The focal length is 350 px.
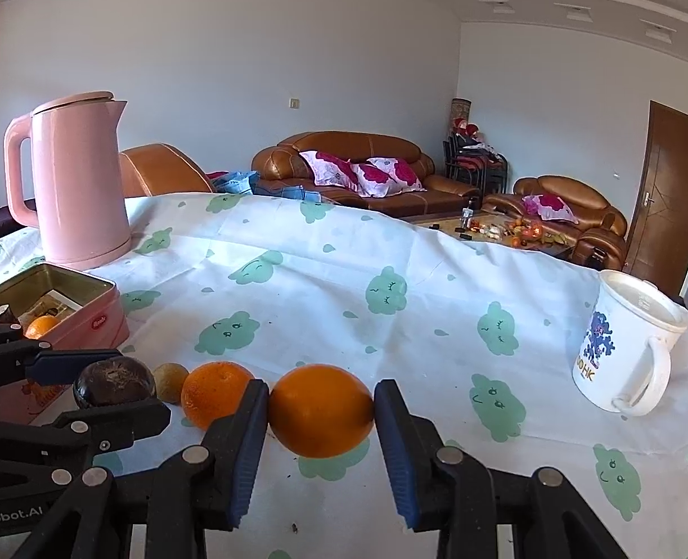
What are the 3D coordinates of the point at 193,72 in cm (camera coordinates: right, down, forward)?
(-107.0, -155.4, 204.8)

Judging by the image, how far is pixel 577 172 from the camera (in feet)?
10.28

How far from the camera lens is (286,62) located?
248.8cm

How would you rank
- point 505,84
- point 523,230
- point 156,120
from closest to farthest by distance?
point 523,230 → point 156,120 → point 505,84

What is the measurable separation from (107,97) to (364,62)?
10.972ft

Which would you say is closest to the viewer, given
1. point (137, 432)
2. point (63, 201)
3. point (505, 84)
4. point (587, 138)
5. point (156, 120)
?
point (137, 432)

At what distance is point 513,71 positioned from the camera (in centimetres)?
334.5

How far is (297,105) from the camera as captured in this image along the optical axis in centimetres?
272.6

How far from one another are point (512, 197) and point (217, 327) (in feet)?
11.37

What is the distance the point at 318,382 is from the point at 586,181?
4.21 m

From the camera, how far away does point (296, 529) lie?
0.13 metres

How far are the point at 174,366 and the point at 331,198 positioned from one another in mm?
1985

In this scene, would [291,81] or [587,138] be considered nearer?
[291,81]

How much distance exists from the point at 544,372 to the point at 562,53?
446.3cm

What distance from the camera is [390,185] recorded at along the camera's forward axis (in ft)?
8.91

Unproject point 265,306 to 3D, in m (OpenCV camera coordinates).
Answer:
(-0.074, 0.025, 0.317)

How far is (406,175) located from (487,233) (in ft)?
4.64

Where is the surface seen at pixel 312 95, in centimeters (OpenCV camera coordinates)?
(-25.5, -165.0, 277.8)

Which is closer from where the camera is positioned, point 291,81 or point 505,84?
point 291,81

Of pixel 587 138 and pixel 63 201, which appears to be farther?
pixel 587 138

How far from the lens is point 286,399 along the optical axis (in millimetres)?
111

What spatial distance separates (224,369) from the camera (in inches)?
7.32

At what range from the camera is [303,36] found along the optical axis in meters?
2.48
